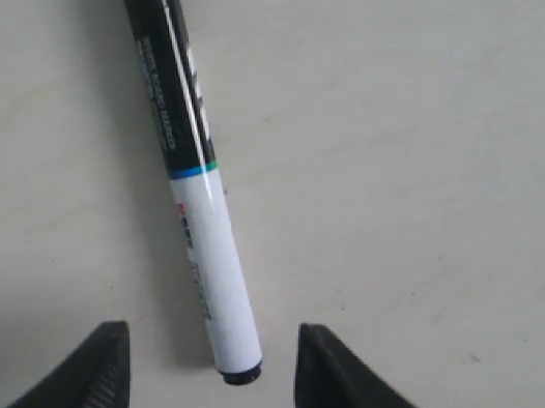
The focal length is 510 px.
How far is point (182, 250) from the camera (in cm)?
16.4
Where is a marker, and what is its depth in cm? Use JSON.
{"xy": [158, 21], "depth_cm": 13.0}
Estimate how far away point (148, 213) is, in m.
0.16
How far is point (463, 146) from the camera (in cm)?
15.2
